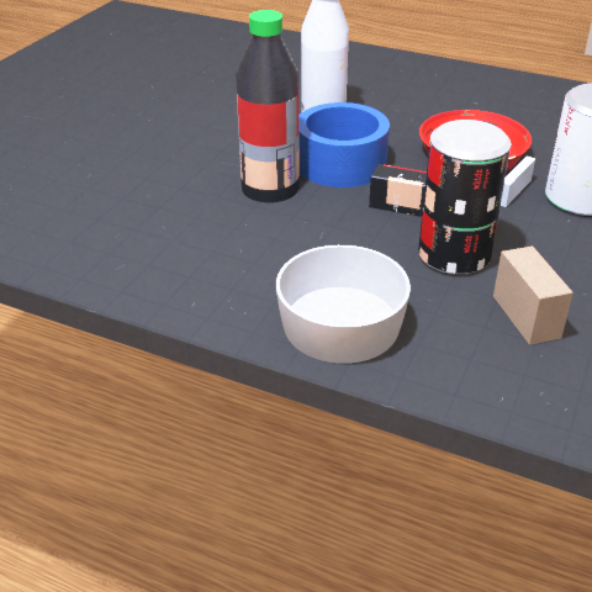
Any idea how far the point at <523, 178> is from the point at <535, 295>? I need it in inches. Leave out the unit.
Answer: 9.3
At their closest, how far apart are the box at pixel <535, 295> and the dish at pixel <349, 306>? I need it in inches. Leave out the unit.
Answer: 3.3
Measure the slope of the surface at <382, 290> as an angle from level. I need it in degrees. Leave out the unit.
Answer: 80
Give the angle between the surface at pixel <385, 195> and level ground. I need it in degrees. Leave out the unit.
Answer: 90
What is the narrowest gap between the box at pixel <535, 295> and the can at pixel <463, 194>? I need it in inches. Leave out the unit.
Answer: 1.3
